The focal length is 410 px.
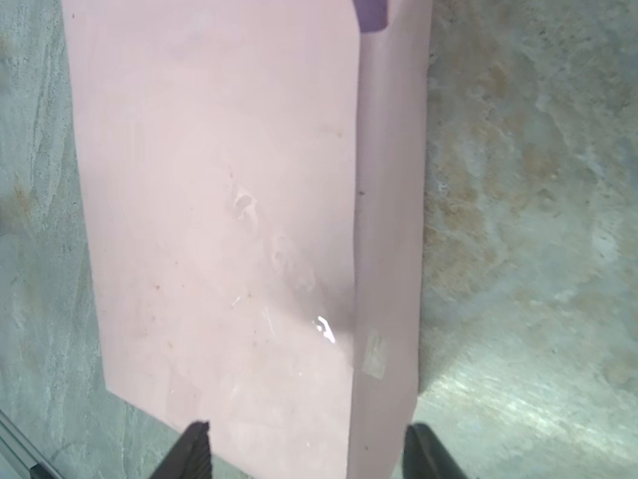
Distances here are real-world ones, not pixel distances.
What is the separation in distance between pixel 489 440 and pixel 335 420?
0.087 m

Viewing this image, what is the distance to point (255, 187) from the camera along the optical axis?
4.80 inches

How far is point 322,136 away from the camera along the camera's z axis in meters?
0.105

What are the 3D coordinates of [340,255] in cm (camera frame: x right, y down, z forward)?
(0.5, 0.4, 11.4)

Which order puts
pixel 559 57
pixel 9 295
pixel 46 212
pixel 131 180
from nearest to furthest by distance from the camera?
pixel 559 57, pixel 131 180, pixel 46 212, pixel 9 295

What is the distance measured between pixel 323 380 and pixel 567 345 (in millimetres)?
93

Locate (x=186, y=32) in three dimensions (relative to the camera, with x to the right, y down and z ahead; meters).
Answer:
(-0.042, -0.061, 0.123)

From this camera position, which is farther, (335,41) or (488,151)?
(488,151)

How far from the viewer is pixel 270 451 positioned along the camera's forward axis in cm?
14.3

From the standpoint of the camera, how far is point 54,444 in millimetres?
478

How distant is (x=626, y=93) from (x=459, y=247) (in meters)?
0.073

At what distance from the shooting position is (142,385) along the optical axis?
0.599ft

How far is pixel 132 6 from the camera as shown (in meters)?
0.136

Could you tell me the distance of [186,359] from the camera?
0.527ft

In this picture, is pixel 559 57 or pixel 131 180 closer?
pixel 559 57

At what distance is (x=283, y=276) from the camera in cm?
12.5

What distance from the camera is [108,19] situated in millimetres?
145

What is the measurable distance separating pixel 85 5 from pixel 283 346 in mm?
142

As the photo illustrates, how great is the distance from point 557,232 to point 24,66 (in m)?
0.433

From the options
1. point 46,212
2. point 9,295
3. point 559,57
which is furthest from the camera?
point 9,295

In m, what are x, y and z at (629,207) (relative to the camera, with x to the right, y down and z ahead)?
(0.101, -0.010, 0.135)

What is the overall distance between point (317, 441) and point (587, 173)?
122 millimetres

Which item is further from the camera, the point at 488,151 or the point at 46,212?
the point at 46,212
